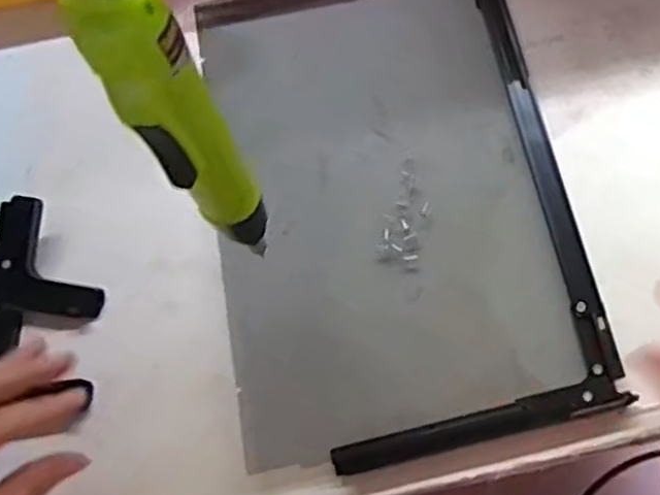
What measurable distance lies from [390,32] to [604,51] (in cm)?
17.1

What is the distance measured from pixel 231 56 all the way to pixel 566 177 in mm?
283

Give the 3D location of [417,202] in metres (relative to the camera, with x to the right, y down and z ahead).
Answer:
(0.065, -0.033, 0.514)

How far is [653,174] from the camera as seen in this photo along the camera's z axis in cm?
48.4

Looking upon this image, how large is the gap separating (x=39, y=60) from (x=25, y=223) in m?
0.137

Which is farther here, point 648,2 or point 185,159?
point 648,2

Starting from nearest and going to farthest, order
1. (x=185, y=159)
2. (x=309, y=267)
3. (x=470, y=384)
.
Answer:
(x=185, y=159) → (x=470, y=384) → (x=309, y=267)

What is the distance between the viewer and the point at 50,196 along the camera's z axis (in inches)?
22.02

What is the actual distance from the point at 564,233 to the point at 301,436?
221 millimetres

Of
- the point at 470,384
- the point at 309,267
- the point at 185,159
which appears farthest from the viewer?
the point at 309,267

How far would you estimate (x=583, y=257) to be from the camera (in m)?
0.461

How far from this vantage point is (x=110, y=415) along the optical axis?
19.74 inches

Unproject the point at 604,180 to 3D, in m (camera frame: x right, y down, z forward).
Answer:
(0.197, -0.048, 0.484)

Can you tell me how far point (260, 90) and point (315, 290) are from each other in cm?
16.9

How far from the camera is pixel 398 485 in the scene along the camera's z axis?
17.71 inches

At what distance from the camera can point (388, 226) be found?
0.506 metres

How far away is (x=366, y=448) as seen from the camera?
44.8cm

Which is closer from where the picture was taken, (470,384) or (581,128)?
(470,384)

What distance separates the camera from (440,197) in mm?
512

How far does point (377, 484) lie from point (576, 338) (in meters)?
0.158

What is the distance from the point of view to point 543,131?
503 millimetres

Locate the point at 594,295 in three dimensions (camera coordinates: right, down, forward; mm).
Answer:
(176, 32, 451)

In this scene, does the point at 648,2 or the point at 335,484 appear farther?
the point at 648,2
